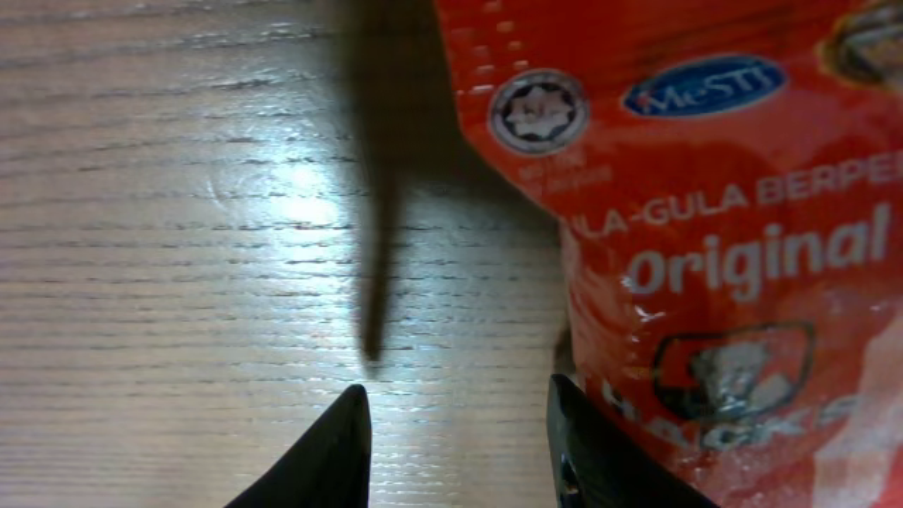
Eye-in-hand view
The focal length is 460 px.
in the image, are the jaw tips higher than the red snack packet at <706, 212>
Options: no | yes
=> no
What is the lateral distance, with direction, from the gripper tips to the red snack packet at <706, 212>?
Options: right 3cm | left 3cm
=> right 3cm
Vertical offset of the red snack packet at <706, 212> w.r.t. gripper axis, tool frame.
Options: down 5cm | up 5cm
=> up 5cm
